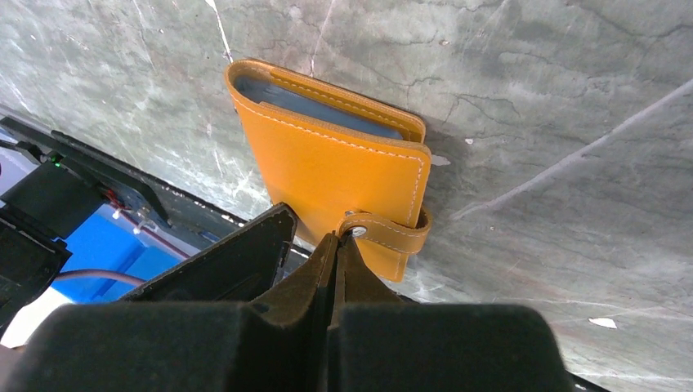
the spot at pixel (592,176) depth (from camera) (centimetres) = 9.9
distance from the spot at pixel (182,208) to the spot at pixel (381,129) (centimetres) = 25.9
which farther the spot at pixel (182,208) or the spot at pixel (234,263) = spot at pixel (182,208)
